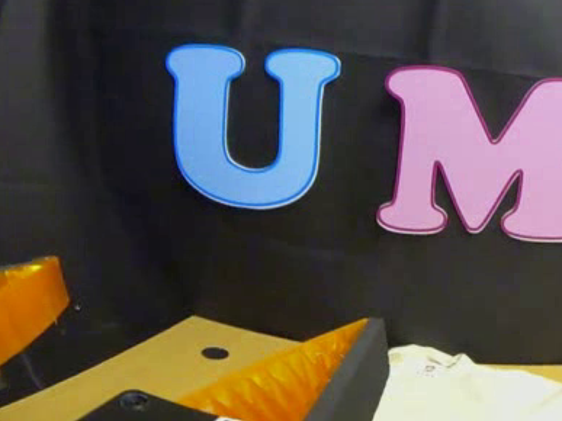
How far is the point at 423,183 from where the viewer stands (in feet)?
2.38

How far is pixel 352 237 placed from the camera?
0.81 metres

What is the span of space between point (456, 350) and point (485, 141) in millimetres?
466

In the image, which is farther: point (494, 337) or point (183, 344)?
point (183, 344)

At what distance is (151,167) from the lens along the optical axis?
920 millimetres

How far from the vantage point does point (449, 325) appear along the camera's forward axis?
0.81m

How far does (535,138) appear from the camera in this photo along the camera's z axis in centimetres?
64.1

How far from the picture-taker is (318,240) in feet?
2.76

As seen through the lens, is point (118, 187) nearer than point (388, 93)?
No

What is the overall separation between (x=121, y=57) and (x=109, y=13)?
0.10m

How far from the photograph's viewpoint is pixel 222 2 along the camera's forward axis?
80.2cm

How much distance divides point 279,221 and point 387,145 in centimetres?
25.6

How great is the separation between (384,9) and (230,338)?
0.79 meters

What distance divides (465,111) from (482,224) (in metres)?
0.22

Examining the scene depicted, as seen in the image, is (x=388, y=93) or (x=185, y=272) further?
(x=185, y=272)

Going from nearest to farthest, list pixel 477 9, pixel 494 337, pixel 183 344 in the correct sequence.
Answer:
1. pixel 477 9
2. pixel 494 337
3. pixel 183 344

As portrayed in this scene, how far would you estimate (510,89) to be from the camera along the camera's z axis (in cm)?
64.2

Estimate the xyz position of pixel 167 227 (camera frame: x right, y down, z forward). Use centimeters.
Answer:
(-24.4, 4.7, 96.8)

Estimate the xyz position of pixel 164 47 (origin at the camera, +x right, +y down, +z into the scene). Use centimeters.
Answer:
(-24.7, -32.2, 83.2)

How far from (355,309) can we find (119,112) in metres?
0.61

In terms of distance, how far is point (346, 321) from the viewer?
885 mm

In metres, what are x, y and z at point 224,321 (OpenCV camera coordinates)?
(-0.145, 0.276, 1.018)

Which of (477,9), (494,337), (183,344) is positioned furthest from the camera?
(183,344)
